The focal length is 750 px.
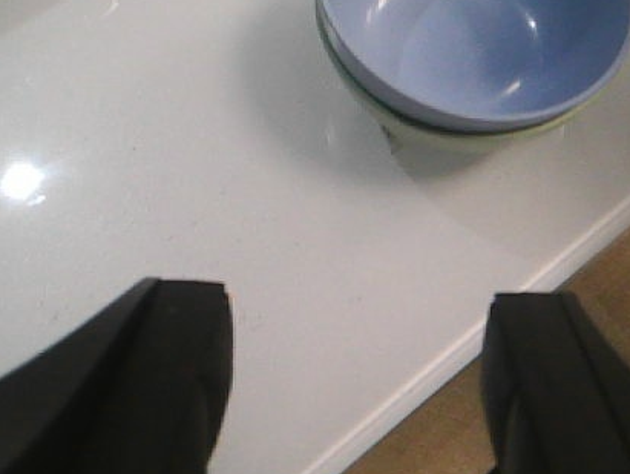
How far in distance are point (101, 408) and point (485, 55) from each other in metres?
0.291

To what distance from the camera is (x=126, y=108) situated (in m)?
0.363

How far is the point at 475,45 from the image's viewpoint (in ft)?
1.133

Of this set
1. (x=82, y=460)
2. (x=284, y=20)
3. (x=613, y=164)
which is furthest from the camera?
(x=284, y=20)

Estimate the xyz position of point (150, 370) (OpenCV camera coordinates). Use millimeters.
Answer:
(-20, 16, 96)

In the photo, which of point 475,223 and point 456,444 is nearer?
point 475,223

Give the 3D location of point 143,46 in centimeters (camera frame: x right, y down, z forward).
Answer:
(-8.5, -9.4, 37.3)

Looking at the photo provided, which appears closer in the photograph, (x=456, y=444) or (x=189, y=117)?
(x=189, y=117)

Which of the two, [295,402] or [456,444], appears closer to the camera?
[295,402]

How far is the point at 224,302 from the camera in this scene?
0.361 feet

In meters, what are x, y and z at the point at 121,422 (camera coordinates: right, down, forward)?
(-0.021, 0.020, 0.088)

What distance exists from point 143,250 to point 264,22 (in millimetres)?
129

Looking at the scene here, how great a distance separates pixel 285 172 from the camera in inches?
13.74

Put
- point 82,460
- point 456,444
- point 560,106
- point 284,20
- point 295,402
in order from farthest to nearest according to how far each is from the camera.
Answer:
point 456,444 > point 284,20 > point 295,402 > point 560,106 > point 82,460

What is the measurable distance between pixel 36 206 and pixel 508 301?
0.945ft

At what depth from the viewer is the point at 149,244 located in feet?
1.123

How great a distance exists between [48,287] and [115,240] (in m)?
0.034

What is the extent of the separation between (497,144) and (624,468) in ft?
0.759

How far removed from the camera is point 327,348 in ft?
1.063

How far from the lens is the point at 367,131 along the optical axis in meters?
0.353

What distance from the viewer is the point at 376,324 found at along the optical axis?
32.6cm

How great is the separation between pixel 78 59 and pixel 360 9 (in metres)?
0.141

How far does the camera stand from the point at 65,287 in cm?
33.9
